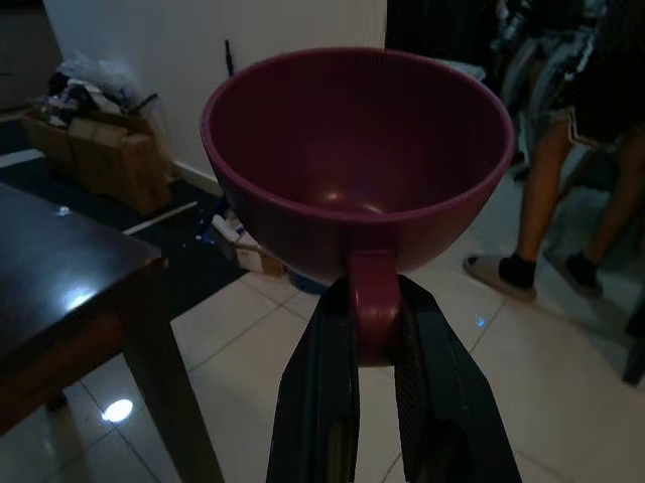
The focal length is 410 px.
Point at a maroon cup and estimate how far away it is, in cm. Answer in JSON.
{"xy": [357, 160], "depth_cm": 17.4}
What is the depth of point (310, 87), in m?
0.16
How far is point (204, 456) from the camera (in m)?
0.53
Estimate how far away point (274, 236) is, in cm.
10.4
